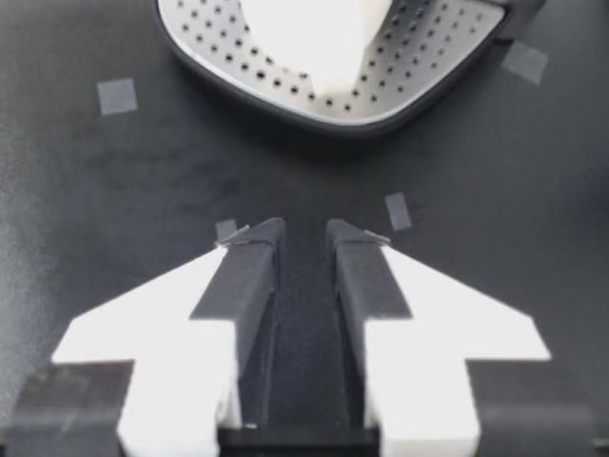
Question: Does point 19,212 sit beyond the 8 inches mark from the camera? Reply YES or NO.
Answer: YES.

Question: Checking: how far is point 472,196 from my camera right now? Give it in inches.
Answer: 12.7

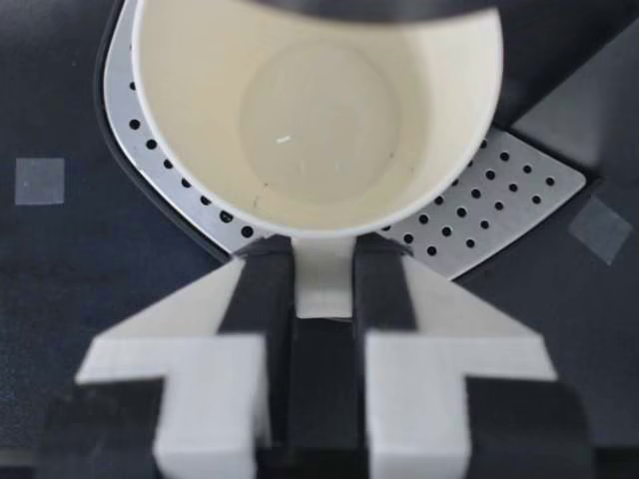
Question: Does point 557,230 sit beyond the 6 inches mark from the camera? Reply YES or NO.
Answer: YES.

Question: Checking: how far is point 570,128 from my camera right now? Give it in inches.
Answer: 8.1

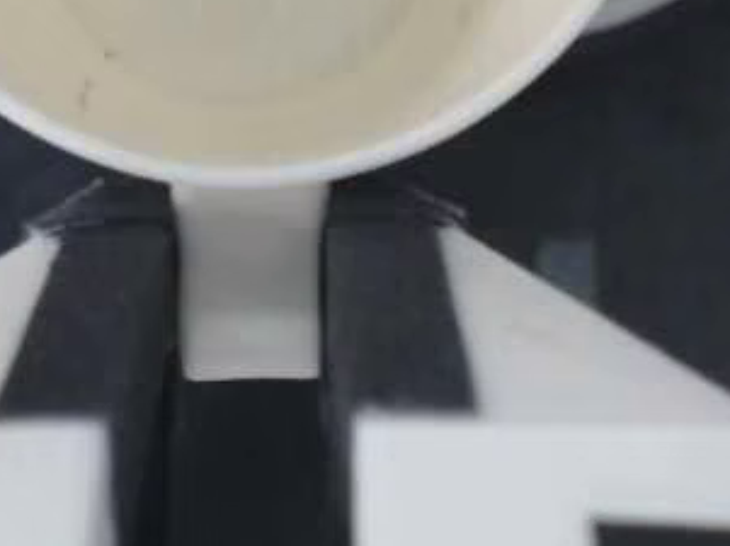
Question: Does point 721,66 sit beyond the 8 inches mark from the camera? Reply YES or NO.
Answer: YES.

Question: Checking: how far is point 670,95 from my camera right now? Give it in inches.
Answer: 10.9

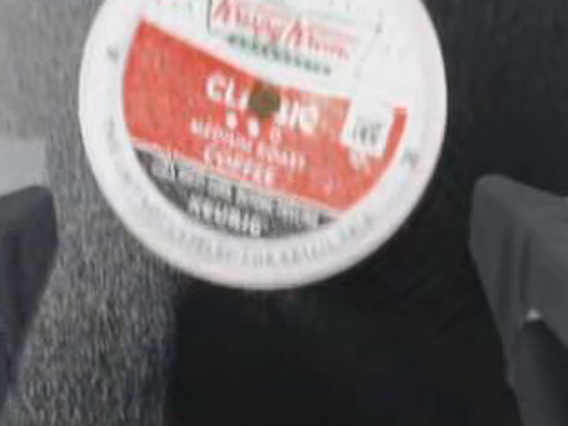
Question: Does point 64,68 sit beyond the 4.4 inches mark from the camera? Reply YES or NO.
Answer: YES.

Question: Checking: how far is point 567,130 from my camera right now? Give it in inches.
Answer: 7.7

